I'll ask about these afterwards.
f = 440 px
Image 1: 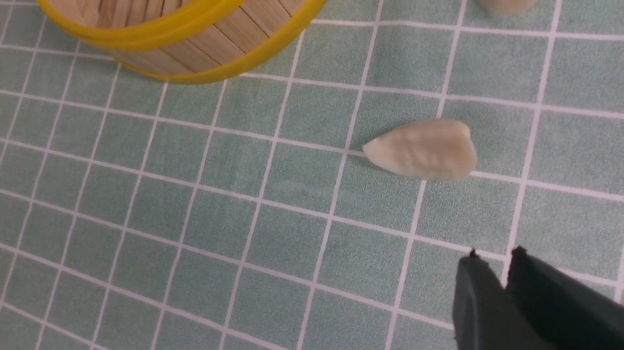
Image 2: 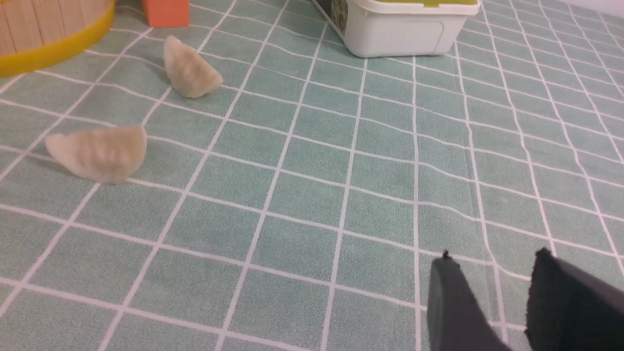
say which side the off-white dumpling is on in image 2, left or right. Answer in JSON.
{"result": "left"}
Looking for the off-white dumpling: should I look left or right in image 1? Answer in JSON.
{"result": "right"}
